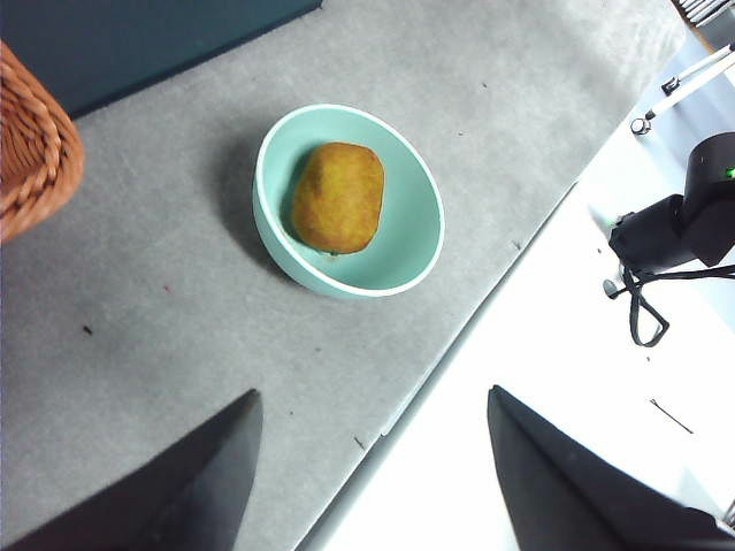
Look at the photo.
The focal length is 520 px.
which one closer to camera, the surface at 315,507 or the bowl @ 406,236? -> The surface at 315,507.
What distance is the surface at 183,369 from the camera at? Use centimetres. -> Approximately 27.7 centimetres.
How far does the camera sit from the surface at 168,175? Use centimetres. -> Approximately 30.9 centimetres.
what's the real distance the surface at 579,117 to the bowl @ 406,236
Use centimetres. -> Approximately 32.4 centimetres.
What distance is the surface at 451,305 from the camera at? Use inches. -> Approximately 15.0 inches.
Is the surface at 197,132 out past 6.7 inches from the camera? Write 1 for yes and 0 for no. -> 1
